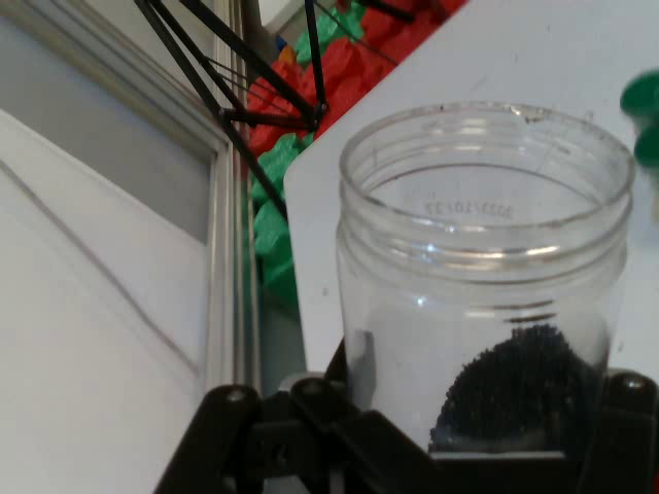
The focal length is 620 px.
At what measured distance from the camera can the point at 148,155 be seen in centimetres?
105.5

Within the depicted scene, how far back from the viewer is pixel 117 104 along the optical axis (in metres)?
1.071

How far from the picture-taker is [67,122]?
0.930m

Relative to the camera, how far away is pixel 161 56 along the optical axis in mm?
1236

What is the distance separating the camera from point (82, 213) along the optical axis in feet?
2.753

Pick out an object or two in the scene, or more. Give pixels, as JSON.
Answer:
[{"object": "clear plastic jar", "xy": [484, 279]}]

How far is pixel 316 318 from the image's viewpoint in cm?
68.5

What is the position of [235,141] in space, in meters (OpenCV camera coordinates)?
(-0.136, -0.152, 0.896)

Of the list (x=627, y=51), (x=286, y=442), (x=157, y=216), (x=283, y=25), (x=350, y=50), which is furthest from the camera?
(x=283, y=25)

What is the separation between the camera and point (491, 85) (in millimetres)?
690

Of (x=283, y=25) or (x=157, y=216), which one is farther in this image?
(x=283, y=25)

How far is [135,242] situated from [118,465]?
33.6 centimetres

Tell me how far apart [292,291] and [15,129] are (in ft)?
1.495

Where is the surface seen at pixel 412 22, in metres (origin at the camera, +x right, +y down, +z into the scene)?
(0.132, -0.361, 1.004)

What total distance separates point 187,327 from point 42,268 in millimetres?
212

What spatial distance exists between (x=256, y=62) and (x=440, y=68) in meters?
0.327

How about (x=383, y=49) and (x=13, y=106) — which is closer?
(x=13, y=106)

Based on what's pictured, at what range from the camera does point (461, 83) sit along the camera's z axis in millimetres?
733
